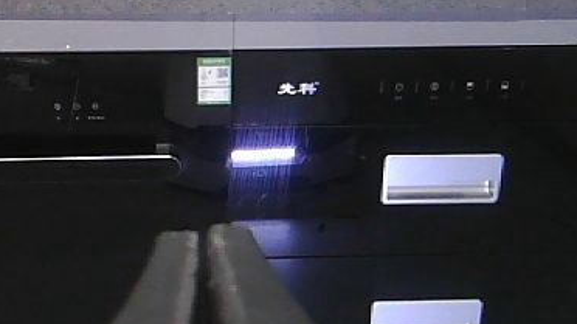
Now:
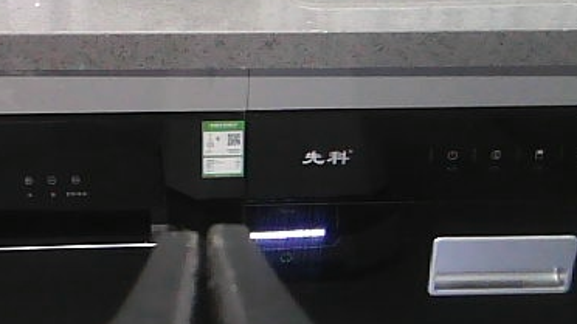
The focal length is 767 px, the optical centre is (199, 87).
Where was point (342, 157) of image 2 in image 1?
[310, 88]
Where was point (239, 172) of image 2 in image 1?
[227, 100]
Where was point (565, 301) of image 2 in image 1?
[494, 210]
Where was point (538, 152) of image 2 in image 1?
[469, 85]
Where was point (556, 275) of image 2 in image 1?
[487, 188]
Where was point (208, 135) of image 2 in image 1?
[202, 69]
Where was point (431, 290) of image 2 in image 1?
[384, 200]
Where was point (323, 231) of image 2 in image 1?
[293, 150]
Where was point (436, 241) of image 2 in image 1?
[387, 158]
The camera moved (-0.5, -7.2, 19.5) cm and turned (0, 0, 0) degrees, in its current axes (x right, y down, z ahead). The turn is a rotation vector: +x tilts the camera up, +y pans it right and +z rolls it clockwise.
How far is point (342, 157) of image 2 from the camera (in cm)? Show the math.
Same point in image 1: (310, 88)
Lens distortion: small
Corrected for the turn = (310, 88) rotated by (0, 0, 0) degrees = (310, 88)
Shift in y = 88 − 157 = -69 px
Pixels from centre = 88 − 87 = 1 px
Depth = (focal length × move down − pixels from centre × move ahead) / shift = (767 × (-7.2) − 1 × 19.5) / (-69) = (-5522.4 − 19.5) / (-69) = -5541.9 / (-69) = 80.3 cm
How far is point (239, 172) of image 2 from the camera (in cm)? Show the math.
Same point in image 1: (227, 100)
Lens distortion: small
Corrected for the turn = (227, 100) rotated by (0, 0, 0) degrees = (227, 100)
Shift in y = 100 − 172 = -72 px
Pixels from centre = 100 − 87 = 13 px
Depth = (focal length × move down − pixels from centre × move ahead) / shift = (767 × (-7.2) − 13 × 19.5) / (-72) = (-5522.4 − 253.5) / (-72) = -5775.9 / (-72) = 80.2 cm
